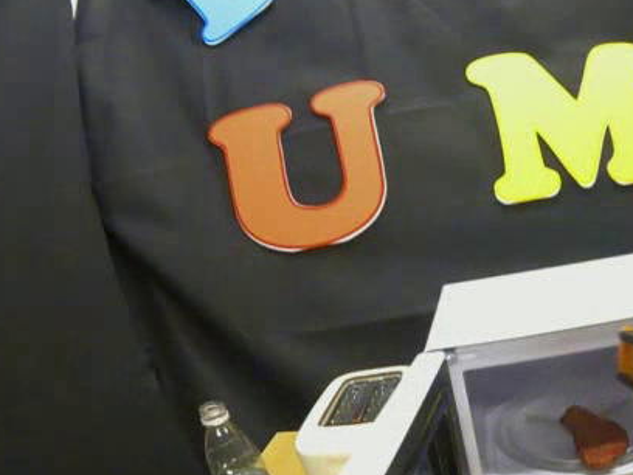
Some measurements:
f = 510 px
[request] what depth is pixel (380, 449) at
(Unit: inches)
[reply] about 10.8 inches
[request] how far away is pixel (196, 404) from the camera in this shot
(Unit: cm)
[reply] about 84.4 centimeters
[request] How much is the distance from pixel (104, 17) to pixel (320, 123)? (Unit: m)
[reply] about 0.542 meters
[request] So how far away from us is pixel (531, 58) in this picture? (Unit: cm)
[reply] about 74.4 centimeters
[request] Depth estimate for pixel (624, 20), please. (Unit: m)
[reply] about 0.693 meters
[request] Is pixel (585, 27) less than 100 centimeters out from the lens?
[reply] yes
